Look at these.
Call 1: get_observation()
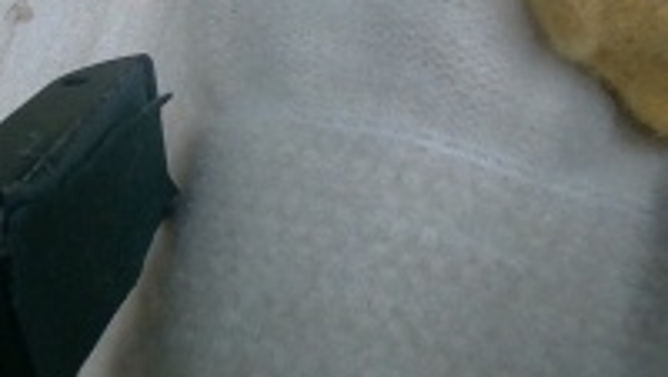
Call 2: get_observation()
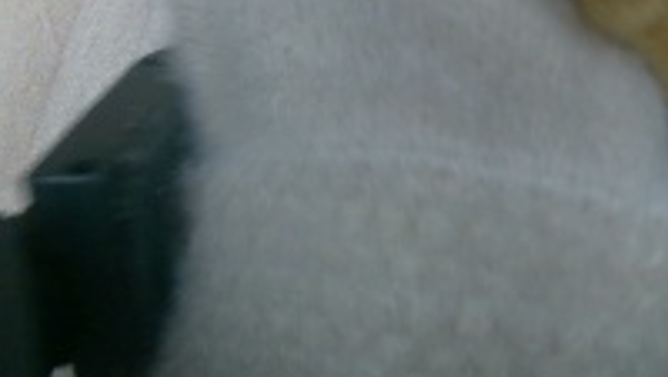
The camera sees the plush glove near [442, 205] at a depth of 72 millimetres.
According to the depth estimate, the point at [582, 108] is 73 millimetres from the camera.
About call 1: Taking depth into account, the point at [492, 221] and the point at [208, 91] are 41 millimetres apart.
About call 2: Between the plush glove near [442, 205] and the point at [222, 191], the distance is 24 millimetres.
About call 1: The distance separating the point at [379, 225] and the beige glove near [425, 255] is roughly 7 millimetres.
